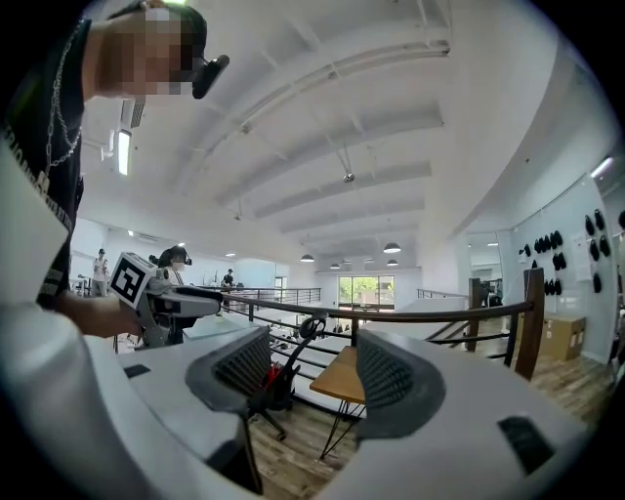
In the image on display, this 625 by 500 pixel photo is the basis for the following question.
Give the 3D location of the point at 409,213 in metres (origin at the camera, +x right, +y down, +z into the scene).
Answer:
(3.224, -1.371, 4.283)

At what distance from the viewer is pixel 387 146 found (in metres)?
2.27

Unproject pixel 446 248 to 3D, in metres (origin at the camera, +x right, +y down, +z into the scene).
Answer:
(3.160, -0.145, 2.763)

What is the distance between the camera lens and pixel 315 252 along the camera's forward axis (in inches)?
265.85

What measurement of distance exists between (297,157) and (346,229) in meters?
3.60

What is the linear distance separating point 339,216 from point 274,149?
321.1cm

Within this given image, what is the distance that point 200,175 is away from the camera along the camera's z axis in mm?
2675

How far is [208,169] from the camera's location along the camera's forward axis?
8.469 ft

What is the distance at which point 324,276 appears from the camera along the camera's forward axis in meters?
6.72

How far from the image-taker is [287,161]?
2716 millimetres

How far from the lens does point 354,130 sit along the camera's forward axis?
197.7 centimetres

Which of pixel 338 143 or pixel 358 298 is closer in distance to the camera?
pixel 338 143

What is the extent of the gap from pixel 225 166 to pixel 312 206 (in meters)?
2.72

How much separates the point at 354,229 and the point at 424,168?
334.1 cm

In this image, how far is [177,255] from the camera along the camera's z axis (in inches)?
45.22

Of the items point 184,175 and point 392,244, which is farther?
point 392,244

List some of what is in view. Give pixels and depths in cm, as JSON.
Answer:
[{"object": "table", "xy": [342, 376], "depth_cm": 66.7}]

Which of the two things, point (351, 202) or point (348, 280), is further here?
point (348, 280)
